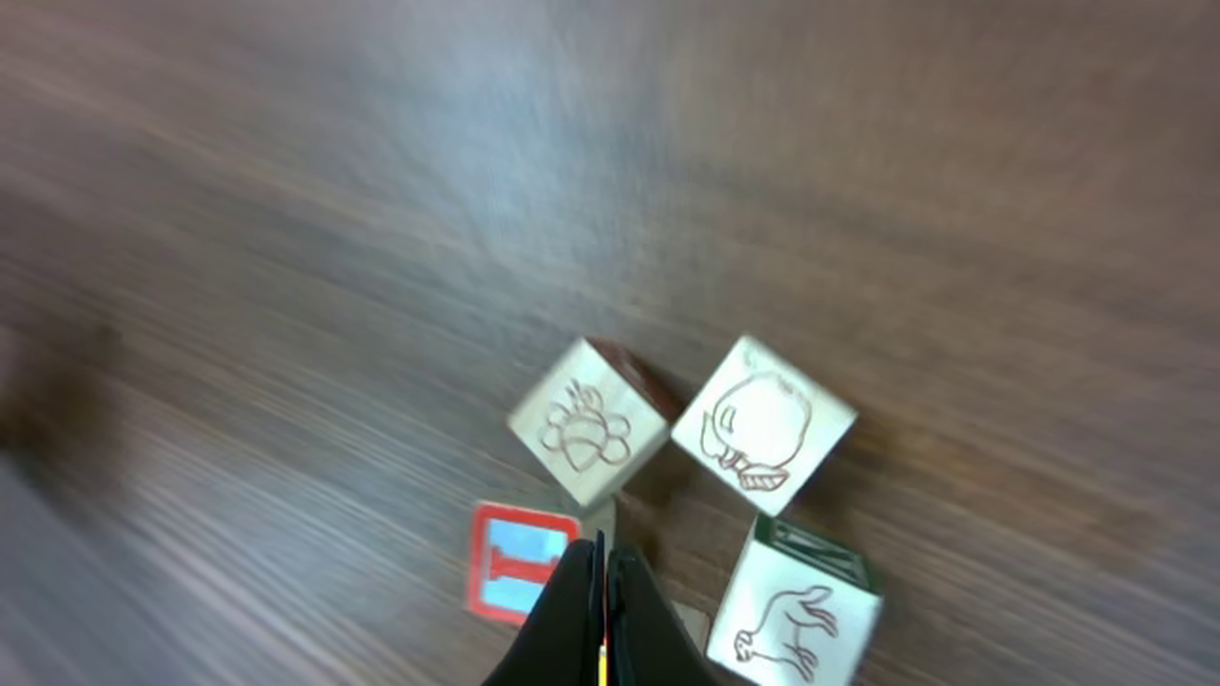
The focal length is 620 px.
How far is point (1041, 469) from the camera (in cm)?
14.7
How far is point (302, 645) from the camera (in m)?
0.213
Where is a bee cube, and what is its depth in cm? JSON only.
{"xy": [591, 420], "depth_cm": 15.1}
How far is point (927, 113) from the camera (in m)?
0.157
